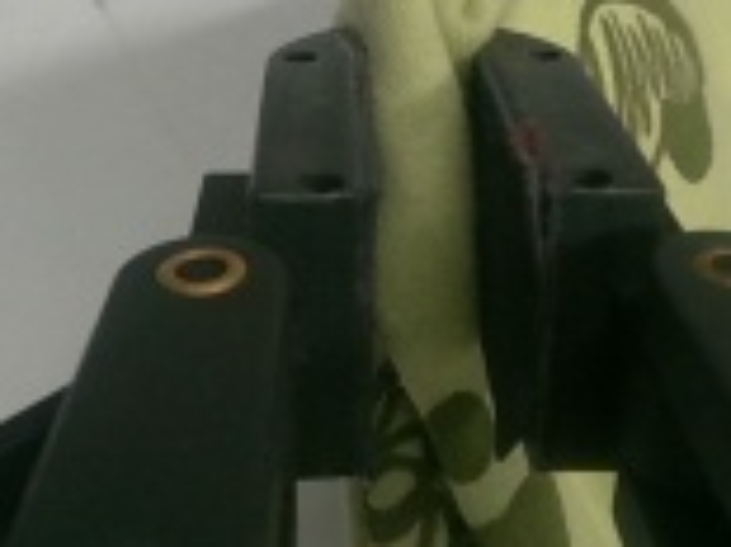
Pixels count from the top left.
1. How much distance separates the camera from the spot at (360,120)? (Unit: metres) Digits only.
0.101
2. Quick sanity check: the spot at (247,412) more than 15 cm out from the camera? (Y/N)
N
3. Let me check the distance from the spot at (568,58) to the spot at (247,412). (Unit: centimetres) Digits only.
6.8
